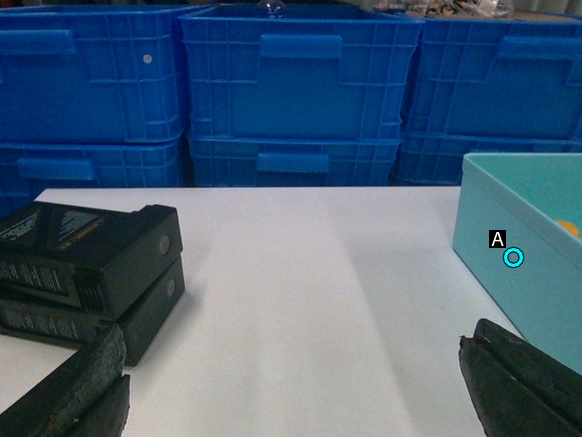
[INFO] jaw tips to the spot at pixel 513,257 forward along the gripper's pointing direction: 204 millimeters
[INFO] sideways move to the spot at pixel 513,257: 194 millimeters to the right
